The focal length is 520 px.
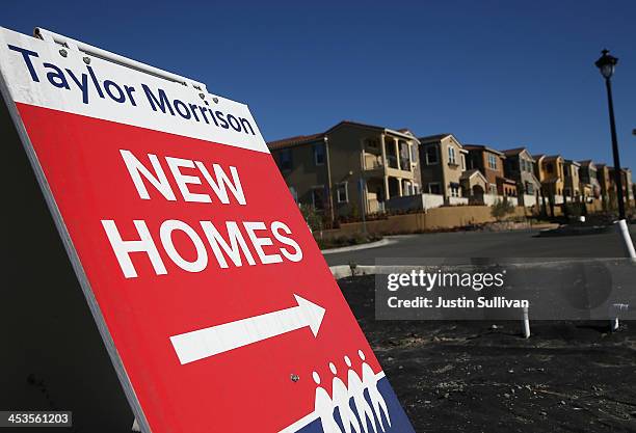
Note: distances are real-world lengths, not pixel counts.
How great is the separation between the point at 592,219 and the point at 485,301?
29317 millimetres

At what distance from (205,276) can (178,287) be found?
0.53 ft

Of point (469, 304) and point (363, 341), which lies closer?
point (363, 341)

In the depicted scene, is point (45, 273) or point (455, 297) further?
point (455, 297)

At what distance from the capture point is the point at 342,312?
2.77 metres

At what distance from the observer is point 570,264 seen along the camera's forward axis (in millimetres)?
9984

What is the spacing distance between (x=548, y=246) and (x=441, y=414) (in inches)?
705

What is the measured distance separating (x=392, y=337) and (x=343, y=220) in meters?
35.8

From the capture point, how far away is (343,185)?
156ft

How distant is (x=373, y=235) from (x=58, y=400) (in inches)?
1284

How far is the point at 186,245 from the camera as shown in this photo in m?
2.06

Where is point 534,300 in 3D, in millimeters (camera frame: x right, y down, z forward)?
(3168, 1231, 7656)

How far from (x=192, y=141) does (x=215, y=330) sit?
3.26 feet

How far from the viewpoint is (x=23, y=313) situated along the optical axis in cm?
235

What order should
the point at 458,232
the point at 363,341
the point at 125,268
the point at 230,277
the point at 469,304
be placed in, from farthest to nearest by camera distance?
the point at 458,232 > the point at 469,304 > the point at 363,341 > the point at 230,277 > the point at 125,268

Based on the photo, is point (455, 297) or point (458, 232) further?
point (458, 232)

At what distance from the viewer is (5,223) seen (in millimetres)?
2219

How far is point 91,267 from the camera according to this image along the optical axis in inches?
64.1

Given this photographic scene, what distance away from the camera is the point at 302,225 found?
118 inches

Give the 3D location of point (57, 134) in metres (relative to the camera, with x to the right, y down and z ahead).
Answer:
(-0.89, -0.28, 1.80)

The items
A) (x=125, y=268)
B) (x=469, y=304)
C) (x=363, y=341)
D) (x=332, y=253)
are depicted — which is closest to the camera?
(x=125, y=268)

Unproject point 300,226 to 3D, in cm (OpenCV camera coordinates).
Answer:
(-10, 6, 295)

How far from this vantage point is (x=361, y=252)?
23.2m
